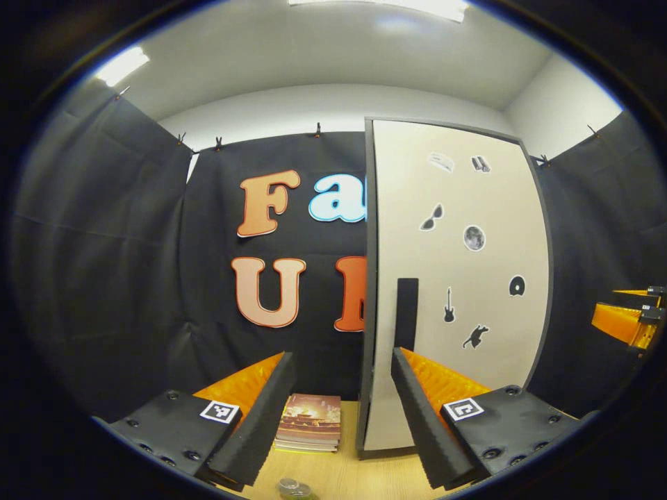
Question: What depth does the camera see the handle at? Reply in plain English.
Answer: About 0.298 meters.

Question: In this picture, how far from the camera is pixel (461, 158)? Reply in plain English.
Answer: It's roughly 0.324 meters from the lens.

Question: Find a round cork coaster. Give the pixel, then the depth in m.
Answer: I can't spot any round cork coaster.

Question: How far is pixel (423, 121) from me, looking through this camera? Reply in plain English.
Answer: Approximately 0.353 meters.

